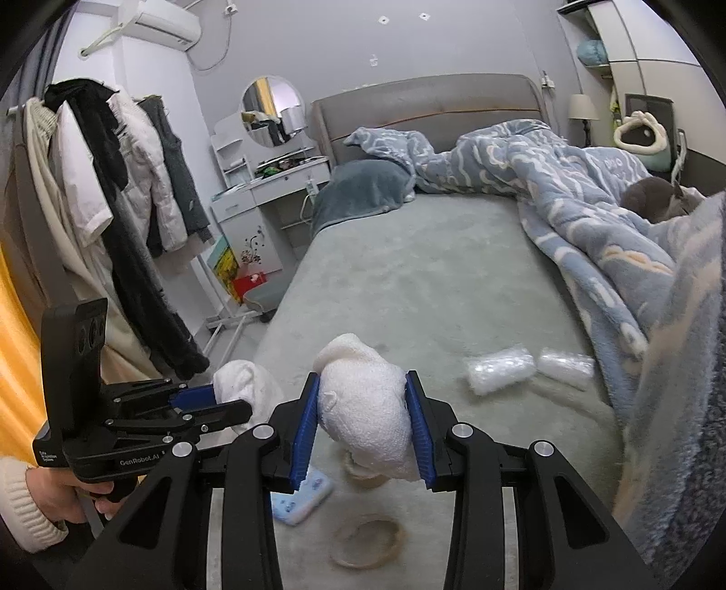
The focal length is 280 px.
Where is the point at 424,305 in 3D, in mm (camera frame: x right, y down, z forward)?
(91, -1, 404)

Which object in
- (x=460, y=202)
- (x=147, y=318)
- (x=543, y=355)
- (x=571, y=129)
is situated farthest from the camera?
(x=571, y=129)

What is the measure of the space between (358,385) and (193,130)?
6.677ft

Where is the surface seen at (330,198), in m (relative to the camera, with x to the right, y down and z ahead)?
(-0.121, -0.408, 1.006)

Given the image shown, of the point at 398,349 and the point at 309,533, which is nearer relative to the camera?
the point at 309,533

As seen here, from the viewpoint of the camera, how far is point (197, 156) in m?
1.39

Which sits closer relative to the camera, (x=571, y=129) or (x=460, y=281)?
(x=460, y=281)

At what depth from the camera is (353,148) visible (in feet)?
4.66

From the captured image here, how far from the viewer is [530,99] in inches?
48.38

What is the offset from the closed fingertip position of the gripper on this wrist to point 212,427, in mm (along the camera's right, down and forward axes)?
(-100, 43, 22)

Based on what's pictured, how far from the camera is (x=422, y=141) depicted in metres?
1.11

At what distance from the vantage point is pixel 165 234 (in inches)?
35.08

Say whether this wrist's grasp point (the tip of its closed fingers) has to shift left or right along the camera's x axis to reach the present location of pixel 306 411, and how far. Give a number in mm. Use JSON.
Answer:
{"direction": "left", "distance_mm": 21}

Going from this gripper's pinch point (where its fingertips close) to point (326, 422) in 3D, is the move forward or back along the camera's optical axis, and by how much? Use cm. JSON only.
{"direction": "back", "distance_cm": 2.6}

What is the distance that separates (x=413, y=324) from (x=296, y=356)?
0.17 m

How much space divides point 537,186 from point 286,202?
5.387 feet

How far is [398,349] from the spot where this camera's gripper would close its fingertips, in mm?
217

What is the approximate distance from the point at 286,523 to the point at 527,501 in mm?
204

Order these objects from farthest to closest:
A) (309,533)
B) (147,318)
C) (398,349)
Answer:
(147,318) > (398,349) > (309,533)

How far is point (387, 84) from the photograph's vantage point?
131.8cm

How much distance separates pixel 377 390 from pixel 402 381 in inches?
0.51

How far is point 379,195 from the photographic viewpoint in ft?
3.14

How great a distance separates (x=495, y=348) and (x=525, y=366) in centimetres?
6.7

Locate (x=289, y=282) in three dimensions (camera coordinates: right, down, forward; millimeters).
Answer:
(-398, -128, 1485)

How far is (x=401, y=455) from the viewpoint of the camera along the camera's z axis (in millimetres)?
95

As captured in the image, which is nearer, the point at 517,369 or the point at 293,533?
the point at 293,533

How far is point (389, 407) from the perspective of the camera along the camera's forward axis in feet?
0.34
